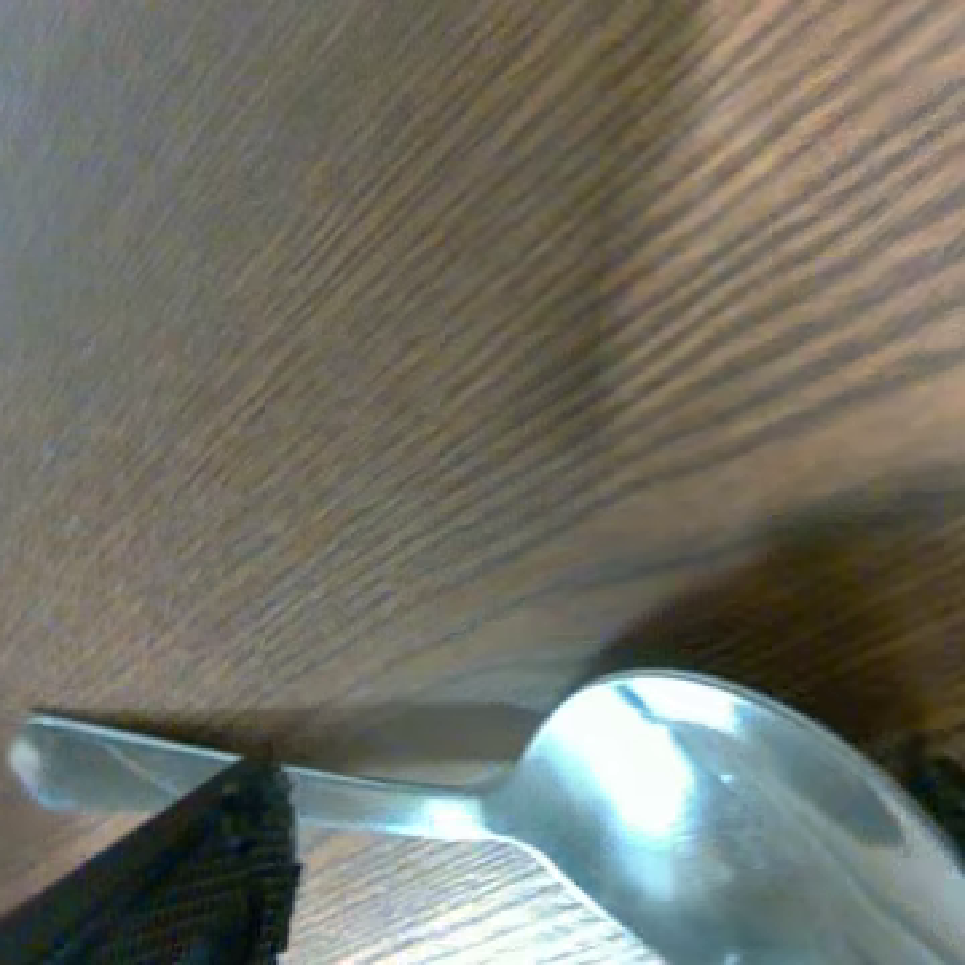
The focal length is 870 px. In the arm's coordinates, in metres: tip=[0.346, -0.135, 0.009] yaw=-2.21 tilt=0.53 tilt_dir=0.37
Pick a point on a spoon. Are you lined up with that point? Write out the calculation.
Spoon: pixel (682, 789)
Where the gripper would land: (637, 751)
Gap right in the picture ≈ 0.006 m
Gap up in the picture ≈ -0.004 m
Picture right, in the arm's axes = (cos(yaw), sin(yaw)) = (cos(-2.21), sin(-2.21)) = (-0.597, -0.803)
Picture up, in the arm's axes = (-sin(yaw), cos(yaw)) = (0.803, -0.597)
Move = gap right · picture right + gap up · picture up = 0.006 · (-0.597, -0.803) + (-0.004) · (0.803, -0.597) = (-0.007, -0.002) m
Target = tip + move = (0.346, -0.135) + (-0.007, -0.002) = (0.339, -0.137) m
Length of the move = √((-0.007)² + (-0.002)²) = 0.007 m
Lined up (within 0.02 m)? 0.007 < 0.02, so yes
